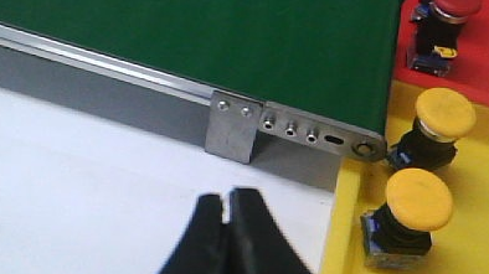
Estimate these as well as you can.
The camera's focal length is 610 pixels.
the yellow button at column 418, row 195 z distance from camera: 34 cm
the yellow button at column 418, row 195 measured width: 4 cm
